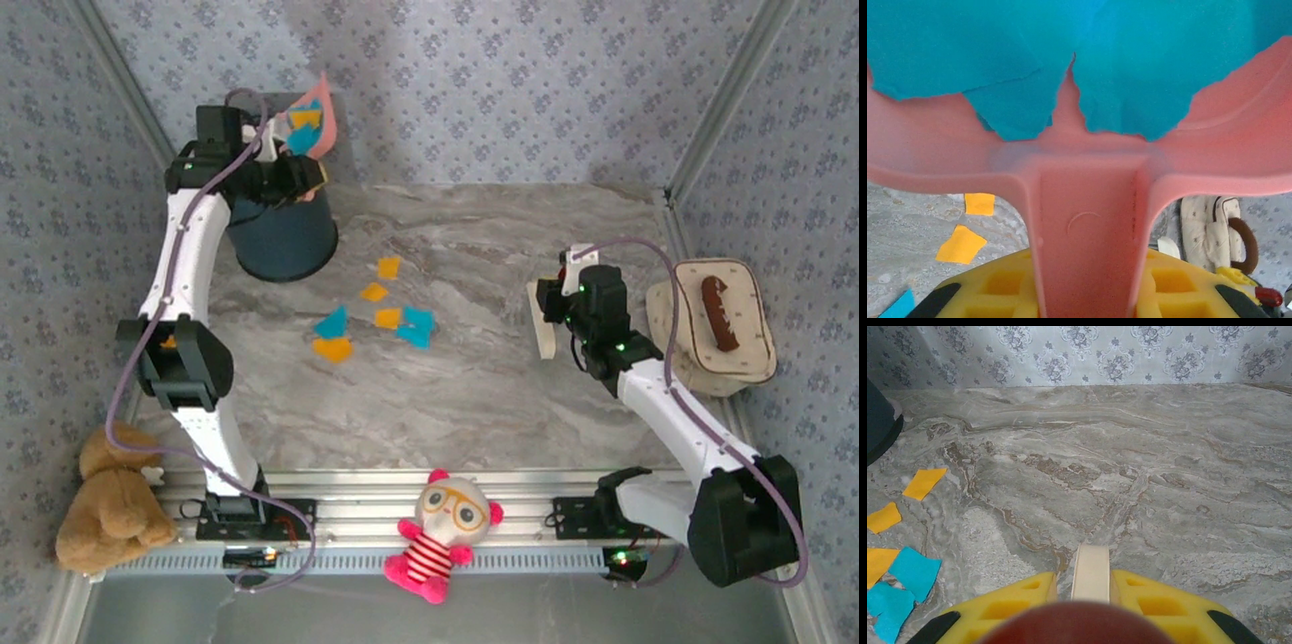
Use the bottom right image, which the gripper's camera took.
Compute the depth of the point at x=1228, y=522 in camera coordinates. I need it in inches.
Approximately 11.7 inches.
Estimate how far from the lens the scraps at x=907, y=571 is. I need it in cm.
Looks like 31.0 centimetres.
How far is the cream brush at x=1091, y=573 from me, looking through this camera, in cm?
9.1 centimetres.
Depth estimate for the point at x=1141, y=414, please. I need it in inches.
Approximately 16.9 inches.
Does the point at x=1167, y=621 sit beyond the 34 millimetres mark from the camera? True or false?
true
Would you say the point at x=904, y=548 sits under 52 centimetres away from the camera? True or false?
true
